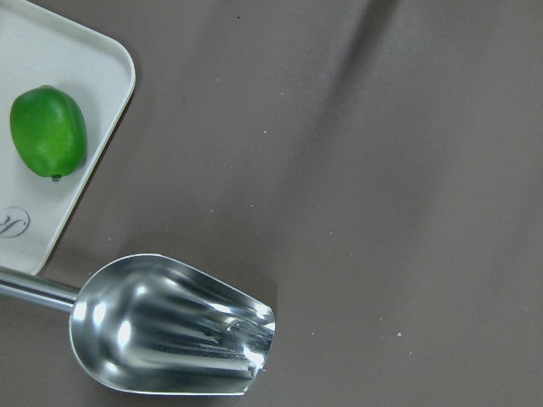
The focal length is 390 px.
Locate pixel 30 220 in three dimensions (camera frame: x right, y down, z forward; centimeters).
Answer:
(-19.6, 1.5, 31.7)

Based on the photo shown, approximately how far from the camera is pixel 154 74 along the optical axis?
33.5 centimetres

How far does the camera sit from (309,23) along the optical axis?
0.344m

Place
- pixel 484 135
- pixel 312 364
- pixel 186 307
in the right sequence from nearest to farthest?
pixel 186 307
pixel 312 364
pixel 484 135

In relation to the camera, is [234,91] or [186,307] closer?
[186,307]

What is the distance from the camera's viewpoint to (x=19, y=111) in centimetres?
28.2

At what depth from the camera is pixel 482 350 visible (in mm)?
324

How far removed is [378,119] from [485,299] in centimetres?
17.7

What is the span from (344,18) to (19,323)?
14.68 inches

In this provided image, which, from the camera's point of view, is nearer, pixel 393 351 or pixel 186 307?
pixel 186 307

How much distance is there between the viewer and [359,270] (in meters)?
0.326

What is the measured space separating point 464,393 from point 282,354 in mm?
152

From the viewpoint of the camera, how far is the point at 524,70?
347mm

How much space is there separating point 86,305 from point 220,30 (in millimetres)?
247

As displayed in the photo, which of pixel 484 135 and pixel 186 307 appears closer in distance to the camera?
pixel 186 307

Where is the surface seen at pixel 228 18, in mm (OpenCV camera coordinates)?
(-38, -161, 342)

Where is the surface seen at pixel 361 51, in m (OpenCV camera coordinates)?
(0.078, -0.132, 0.344)

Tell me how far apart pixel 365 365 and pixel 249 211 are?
0.514ft

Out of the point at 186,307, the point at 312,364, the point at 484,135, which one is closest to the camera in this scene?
the point at 186,307

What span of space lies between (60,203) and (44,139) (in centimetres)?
6.1

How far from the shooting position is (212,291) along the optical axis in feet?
0.967

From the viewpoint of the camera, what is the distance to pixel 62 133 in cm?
28.5

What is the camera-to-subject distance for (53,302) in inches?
10.84
